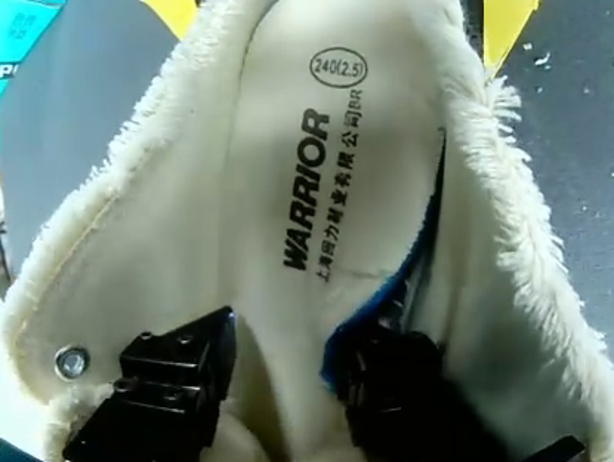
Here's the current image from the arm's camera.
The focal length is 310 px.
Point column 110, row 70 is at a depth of 14.5cm.
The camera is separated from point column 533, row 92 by 7.7cm.
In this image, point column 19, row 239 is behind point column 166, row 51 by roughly 15.6cm.
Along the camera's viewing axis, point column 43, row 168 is 20.7cm out.
